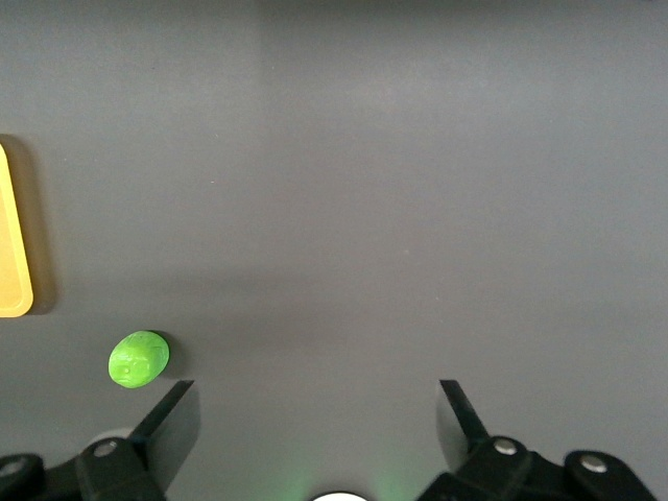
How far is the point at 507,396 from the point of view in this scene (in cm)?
64.1

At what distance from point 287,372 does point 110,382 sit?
287 mm

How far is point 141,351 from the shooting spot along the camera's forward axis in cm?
57.2

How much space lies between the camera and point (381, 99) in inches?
21.20

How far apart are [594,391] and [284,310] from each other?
0.509 meters

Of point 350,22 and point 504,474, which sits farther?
point 350,22

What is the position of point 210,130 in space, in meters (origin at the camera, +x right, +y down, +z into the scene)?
(-0.173, -0.165, 0.550)

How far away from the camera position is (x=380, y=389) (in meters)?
0.640

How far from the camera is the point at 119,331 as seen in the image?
24.46 inches

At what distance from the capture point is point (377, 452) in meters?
0.668

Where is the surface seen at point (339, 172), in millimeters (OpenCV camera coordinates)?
(4, -110, 562)

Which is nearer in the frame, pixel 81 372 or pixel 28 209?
pixel 28 209

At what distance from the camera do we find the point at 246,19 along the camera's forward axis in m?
0.517

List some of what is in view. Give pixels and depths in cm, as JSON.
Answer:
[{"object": "apple", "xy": [138, 358], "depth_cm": 56.4}]

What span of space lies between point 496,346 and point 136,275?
557 millimetres

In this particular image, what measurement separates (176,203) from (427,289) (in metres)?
0.384

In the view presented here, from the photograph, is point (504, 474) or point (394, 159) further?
point (394, 159)

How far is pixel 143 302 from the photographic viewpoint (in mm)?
610
